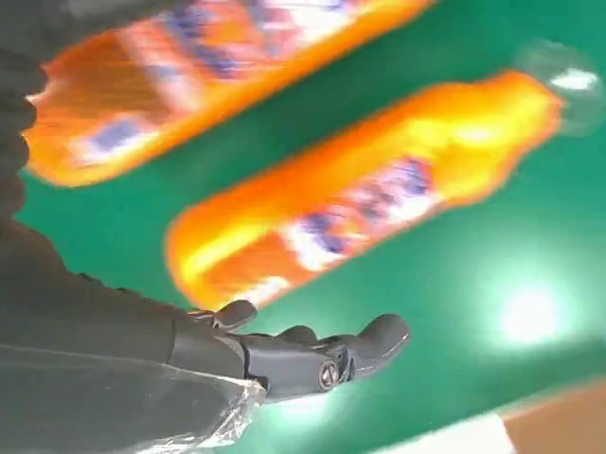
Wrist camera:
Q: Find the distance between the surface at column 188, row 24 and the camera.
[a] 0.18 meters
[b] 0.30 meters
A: [a]
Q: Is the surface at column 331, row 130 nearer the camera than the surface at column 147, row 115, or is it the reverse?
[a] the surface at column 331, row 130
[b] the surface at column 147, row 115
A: [b]
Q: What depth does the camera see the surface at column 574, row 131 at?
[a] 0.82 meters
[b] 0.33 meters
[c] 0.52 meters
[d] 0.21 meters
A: [b]
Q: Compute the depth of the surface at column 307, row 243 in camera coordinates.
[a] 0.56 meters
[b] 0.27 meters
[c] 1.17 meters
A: [b]
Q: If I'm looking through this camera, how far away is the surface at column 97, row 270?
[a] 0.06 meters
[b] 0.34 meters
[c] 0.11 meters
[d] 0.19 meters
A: [b]
